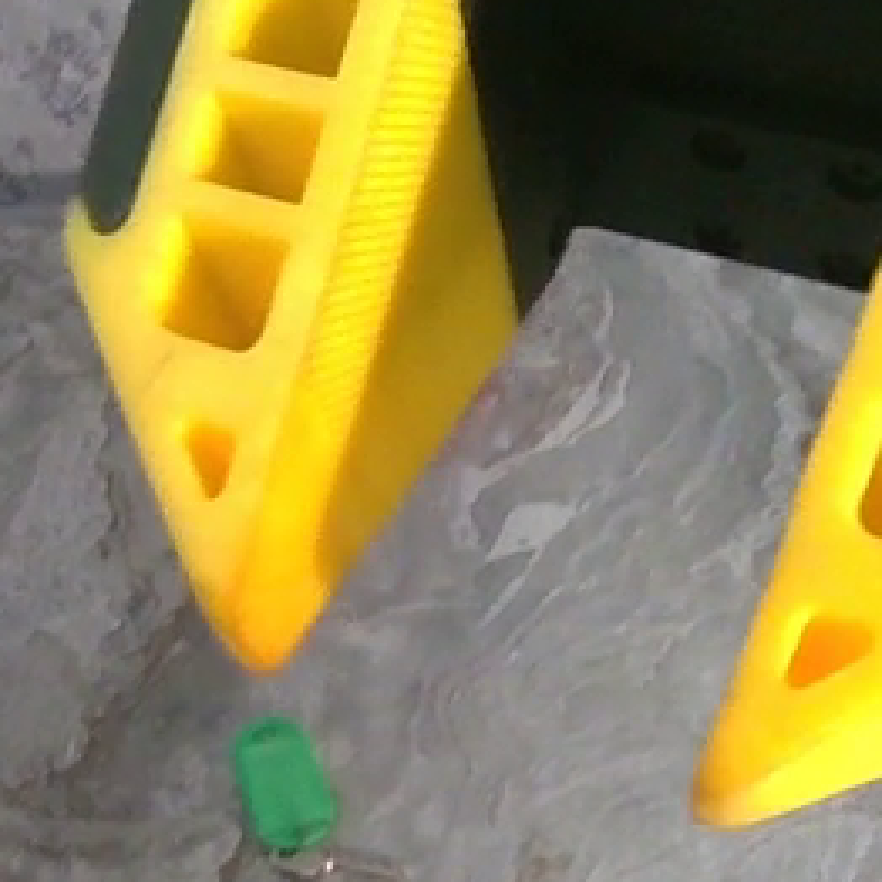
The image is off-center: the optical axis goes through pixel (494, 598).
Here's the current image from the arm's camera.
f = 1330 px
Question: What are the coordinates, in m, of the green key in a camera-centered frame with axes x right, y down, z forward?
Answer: (-0.058, 0.051, 0.361)

